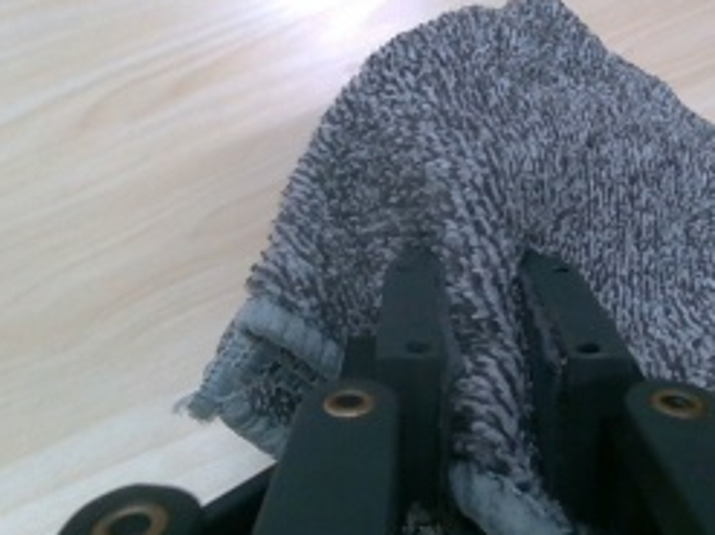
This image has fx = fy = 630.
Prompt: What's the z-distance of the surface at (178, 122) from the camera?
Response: Approximately 23.4 cm.

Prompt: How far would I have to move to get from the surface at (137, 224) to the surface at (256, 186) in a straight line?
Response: ~4.0 cm

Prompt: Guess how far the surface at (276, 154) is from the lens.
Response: Depth: 22.6 cm.

